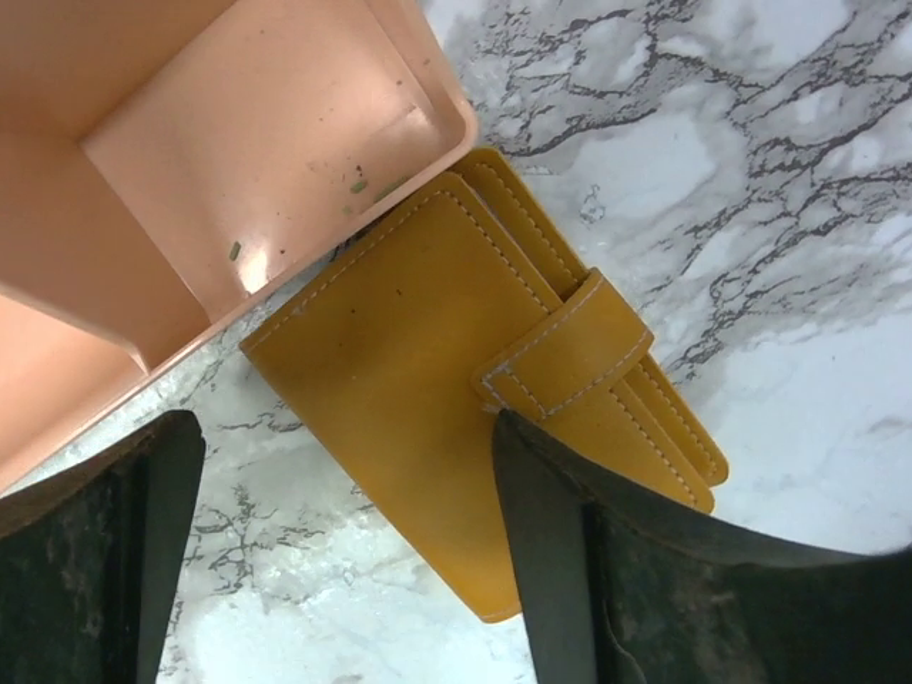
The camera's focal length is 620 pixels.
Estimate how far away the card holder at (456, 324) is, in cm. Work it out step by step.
Physical span ~ 7.6 cm
Edge pixels: (379, 508), (622, 298)
Apparent span = sqrt((622 - 379)**2 + (508 - 298)**2) = 321 px
Depth = focal length * physical span / apparent span = 620 * 7.6 / 321 = 14.7 cm
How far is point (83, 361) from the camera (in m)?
0.15
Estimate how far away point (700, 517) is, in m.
0.08
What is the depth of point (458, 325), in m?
0.14
